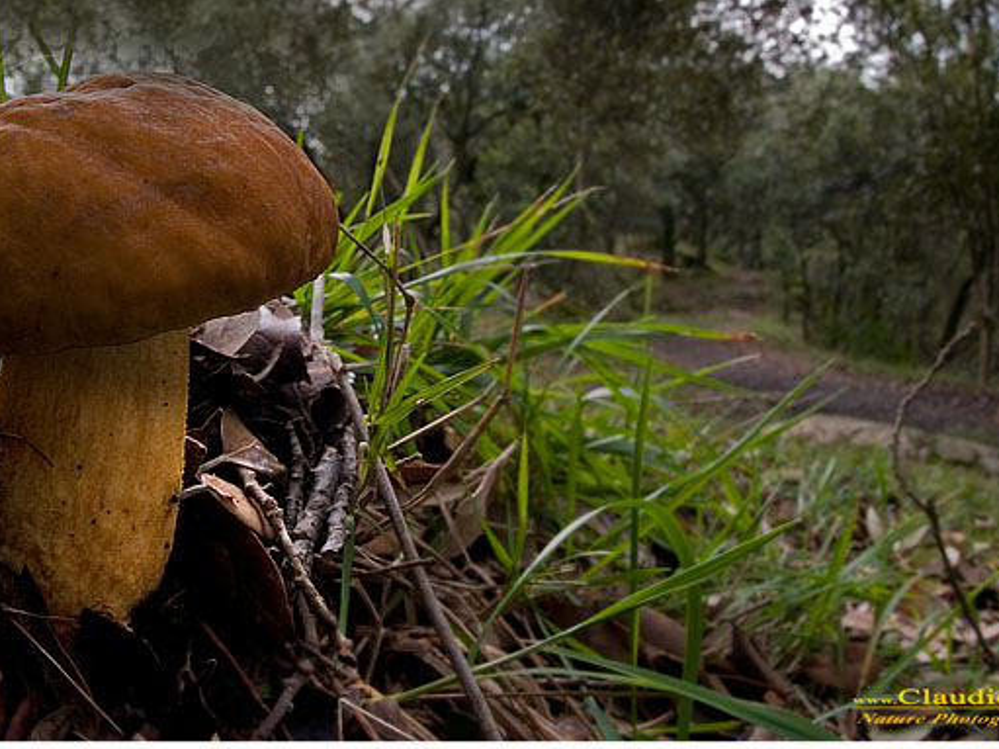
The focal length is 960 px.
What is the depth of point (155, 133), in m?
0.202
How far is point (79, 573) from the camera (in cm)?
23.7
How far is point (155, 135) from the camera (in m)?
0.201
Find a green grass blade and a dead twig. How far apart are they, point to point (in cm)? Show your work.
Green grass blade: at (708, 699), depth ≈ 26.1 cm
Dead twig: at (935, 519), depth ≈ 40.2 cm
Gap across the image ≈ 14.0 cm
Depth gap = 40.2 − 26.1 = 14.1 cm
Straight-line distance = √(gap across the image² + depth gap²) = √(14.0² + 14.1²) = 19.9 cm
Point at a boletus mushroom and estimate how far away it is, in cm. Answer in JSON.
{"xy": [88, 302], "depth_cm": 19.0}
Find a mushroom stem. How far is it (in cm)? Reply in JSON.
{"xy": [85, 470], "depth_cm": 24.0}
